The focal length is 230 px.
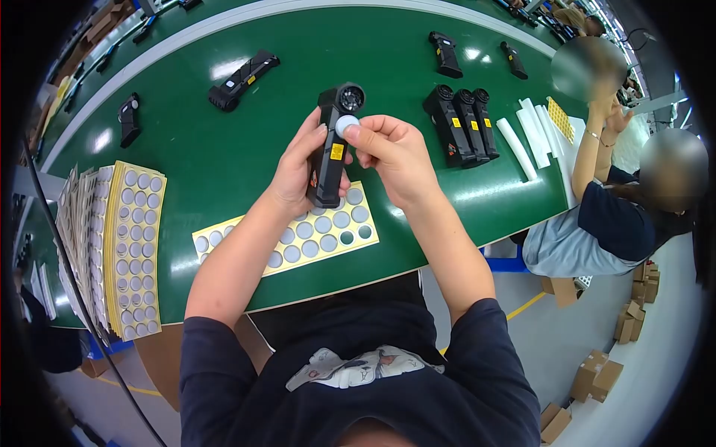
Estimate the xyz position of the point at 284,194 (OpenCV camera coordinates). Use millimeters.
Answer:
(-96, -47, 276)

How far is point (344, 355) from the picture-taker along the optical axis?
39.1cm

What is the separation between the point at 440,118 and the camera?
37.3 centimetres

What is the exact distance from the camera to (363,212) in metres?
0.378

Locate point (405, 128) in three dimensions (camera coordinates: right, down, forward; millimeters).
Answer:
(53, -123, 251)

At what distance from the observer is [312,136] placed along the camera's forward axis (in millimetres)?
244

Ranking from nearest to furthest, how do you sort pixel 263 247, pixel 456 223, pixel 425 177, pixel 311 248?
pixel 425 177
pixel 456 223
pixel 263 247
pixel 311 248

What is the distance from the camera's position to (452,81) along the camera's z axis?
1.390ft

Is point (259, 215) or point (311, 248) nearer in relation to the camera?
point (259, 215)

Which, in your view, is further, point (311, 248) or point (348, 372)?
point (311, 248)

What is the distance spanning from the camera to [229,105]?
338mm

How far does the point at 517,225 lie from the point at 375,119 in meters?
0.422

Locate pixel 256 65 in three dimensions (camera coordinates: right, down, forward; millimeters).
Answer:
(-210, -334, 332)

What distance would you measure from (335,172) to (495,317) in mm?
304

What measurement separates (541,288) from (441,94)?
5.488 feet

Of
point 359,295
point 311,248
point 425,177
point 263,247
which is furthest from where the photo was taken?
point 359,295

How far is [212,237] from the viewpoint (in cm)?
33.3

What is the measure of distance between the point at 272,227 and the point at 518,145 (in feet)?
1.802

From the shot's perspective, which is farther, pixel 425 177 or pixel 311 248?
pixel 311 248

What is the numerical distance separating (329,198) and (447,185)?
0.820ft

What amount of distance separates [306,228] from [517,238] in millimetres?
1032

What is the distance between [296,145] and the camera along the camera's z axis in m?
0.251

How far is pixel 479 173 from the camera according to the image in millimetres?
423
